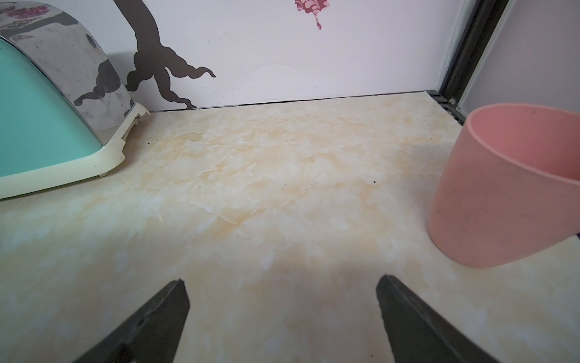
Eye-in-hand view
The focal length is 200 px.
Robot, how far forward along the gripper's pointing direction is the pink cup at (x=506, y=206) from your fingertips? (Unit: cm) Spell it out.
four centimetres
Estimate the sideways and vertical offset of the pink cup from the gripper's line of sight. (Unit: cm) Spell it out.
right by thirteen centimetres, then up by two centimetres
